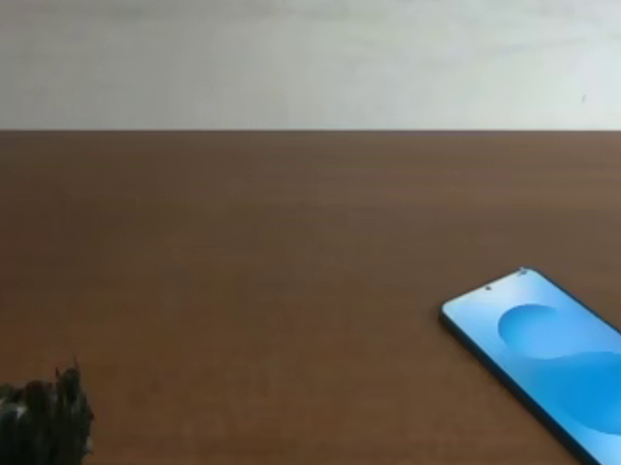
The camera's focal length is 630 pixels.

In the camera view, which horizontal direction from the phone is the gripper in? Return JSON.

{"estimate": "left"}

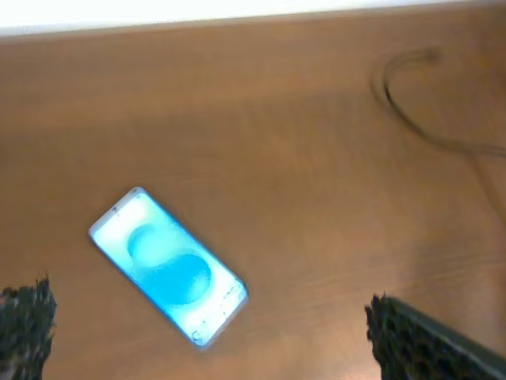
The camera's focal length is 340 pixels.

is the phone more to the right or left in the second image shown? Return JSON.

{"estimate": "left"}

